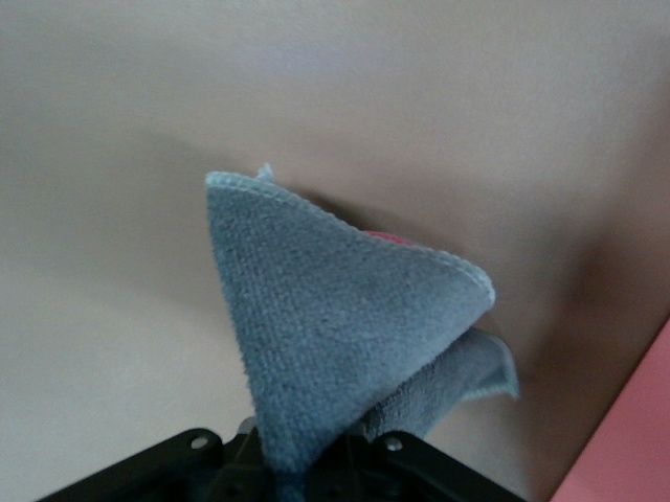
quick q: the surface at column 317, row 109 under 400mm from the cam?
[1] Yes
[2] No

[1]

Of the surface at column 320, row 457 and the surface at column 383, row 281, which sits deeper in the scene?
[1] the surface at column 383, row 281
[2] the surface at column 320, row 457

[1]

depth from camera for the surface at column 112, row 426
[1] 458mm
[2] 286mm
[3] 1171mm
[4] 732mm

[2]

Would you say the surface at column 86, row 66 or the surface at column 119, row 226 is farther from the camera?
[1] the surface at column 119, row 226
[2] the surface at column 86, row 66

[1]

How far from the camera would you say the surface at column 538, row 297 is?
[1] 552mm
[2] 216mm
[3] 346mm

[2]

